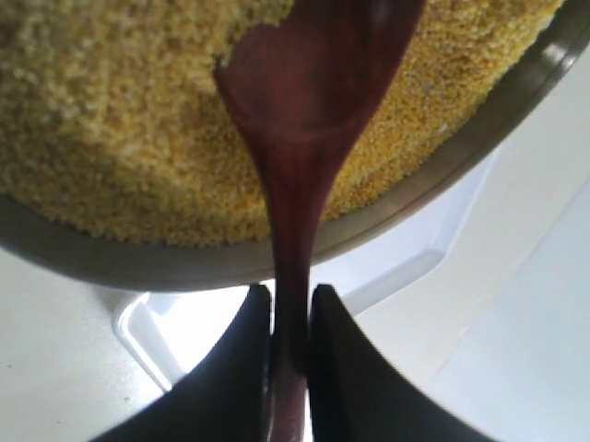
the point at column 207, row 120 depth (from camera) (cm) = 9.8
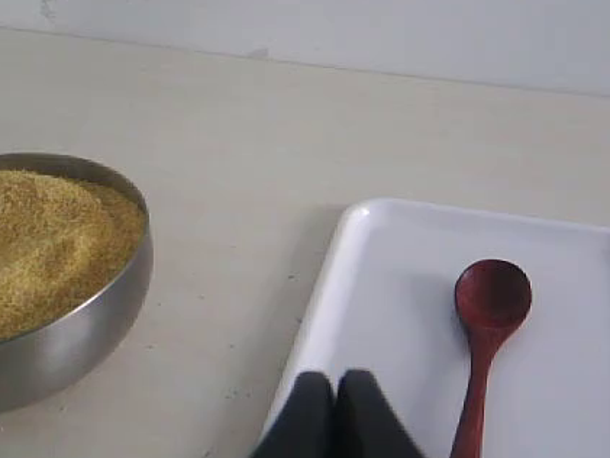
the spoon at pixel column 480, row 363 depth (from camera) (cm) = 35.4
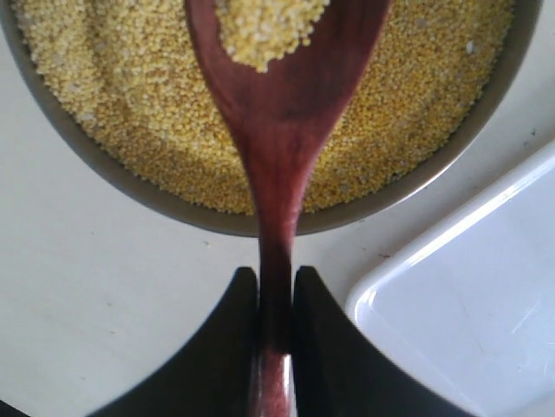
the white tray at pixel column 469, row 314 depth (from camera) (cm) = 26.3
